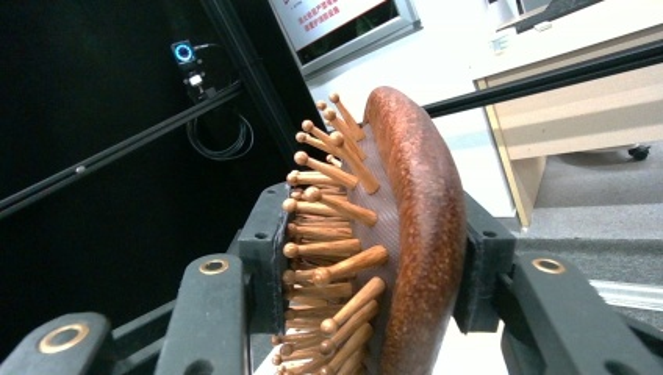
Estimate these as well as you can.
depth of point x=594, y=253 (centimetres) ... 116.6
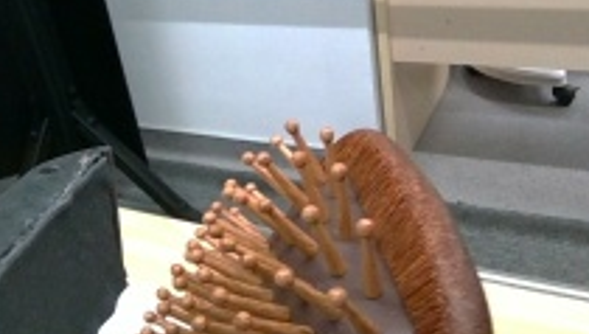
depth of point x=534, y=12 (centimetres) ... 120.6
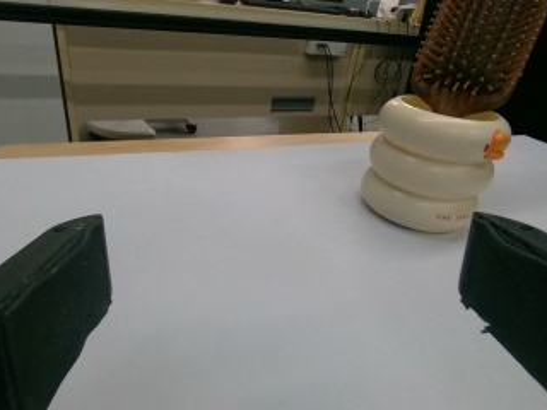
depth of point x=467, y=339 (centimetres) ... 22.8
